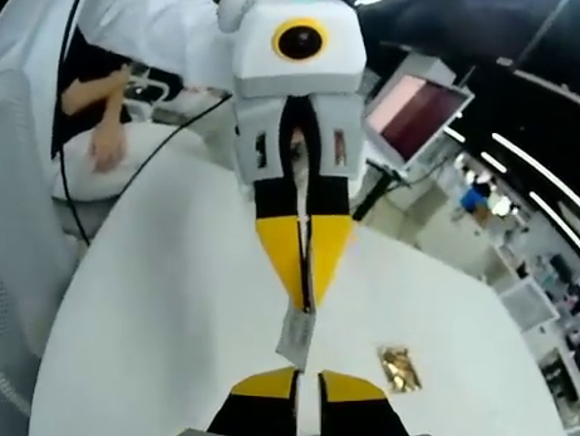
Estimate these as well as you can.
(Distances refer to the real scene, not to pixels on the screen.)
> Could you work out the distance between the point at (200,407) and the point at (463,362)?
About 43.3 cm
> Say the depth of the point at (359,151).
About 14.7 cm
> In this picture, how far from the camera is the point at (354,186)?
About 14.7 cm
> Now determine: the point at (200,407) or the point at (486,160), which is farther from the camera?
The point at (486,160)
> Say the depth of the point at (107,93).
About 58.2 cm
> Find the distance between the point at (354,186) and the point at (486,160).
About 527.1 cm
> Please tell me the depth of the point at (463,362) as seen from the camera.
About 34.0 cm
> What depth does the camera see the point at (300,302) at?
About 12.3 cm
